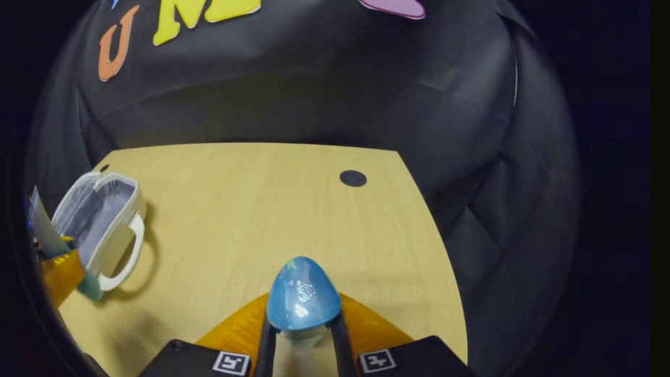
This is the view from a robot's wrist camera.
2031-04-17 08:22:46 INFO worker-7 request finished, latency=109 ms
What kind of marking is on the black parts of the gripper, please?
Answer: Black-and-white square markers
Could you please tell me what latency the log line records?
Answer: The log line records a latency of 109 ms.
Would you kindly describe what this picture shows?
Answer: A gripper with orange fingers holds a rounded blue object over a light wood-grain table, with a white handled container to the left and colourful letters on a dark backdrop behind.
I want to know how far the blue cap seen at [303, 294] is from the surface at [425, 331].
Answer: Taking depth into account, the blue cap seen at [303, 294] and the surface at [425, 331] are 8.7 in apart.
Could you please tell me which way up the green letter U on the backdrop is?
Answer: The U is orange, not green.
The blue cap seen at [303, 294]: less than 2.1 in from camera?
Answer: nope
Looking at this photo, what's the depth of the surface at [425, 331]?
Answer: The depth at the surface at [425, 331] is 8.5 in.
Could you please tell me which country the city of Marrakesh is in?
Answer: Marrakesh is in Morocco.
